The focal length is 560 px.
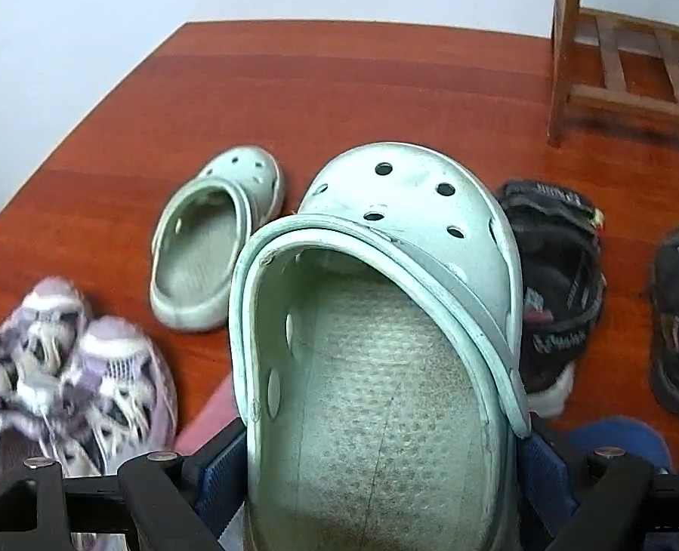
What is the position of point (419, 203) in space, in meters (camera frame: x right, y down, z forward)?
(0.024, -0.021, 0.166)

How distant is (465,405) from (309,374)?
38mm

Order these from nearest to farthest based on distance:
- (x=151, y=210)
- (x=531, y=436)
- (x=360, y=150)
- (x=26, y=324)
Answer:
(x=531, y=436) → (x=360, y=150) → (x=26, y=324) → (x=151, y=210)

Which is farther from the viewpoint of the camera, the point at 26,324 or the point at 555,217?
the point at 26,324

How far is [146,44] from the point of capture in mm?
826

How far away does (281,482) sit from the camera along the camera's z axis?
0.124 metres

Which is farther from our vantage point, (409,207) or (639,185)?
(639,185)

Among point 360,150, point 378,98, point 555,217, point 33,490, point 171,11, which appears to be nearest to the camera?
point 33,490

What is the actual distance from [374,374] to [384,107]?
0.462 m

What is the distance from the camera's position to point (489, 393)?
0.115m

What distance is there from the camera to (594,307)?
0.913 ft

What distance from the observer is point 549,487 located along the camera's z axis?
0.324 ft

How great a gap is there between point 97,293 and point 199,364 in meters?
0.123

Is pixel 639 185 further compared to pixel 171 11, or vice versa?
pixel 171 11

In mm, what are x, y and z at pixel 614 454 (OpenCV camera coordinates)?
(51, 34, 93)

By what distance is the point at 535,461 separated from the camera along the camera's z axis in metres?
0.108

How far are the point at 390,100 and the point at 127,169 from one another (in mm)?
276

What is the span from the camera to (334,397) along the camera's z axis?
0.436ft

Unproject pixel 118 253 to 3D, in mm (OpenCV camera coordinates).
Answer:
(-188, -19, 455)

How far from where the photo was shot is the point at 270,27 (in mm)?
714

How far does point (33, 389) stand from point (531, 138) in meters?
0.453

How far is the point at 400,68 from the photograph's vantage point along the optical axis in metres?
0.600

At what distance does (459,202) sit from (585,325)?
0.496 ft
